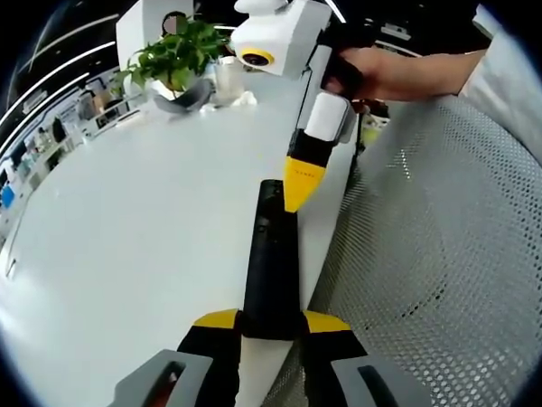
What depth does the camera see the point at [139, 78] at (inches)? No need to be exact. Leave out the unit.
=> 15
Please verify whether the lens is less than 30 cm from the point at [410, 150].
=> yes
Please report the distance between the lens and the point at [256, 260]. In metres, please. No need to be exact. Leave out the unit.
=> 0.14
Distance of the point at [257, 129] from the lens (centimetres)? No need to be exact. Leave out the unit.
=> 34
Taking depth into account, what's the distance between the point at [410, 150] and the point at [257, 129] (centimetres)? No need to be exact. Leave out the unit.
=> 26
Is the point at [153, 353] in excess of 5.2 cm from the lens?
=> yes
